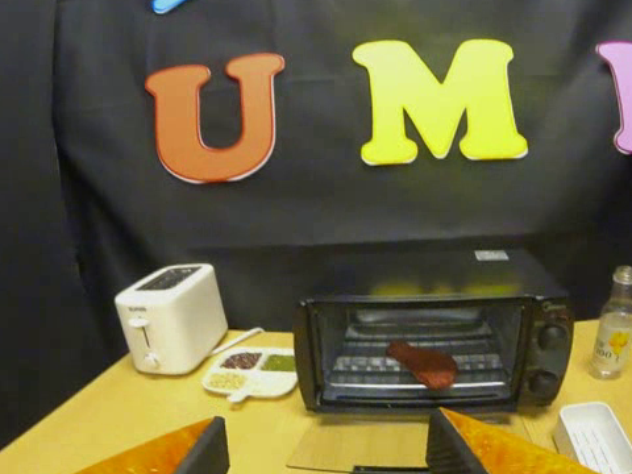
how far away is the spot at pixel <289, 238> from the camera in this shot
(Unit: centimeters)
81.7 centimeters.

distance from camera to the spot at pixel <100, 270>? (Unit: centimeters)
89.1 centimeters, roughly.

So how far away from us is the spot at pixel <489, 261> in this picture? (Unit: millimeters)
Maybe 551 millimeters.

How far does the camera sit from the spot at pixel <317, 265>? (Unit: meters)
The depth is 0.814 meters.

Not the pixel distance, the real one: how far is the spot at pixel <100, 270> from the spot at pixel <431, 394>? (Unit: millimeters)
~779 millimeters

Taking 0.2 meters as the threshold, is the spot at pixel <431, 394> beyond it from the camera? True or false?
true

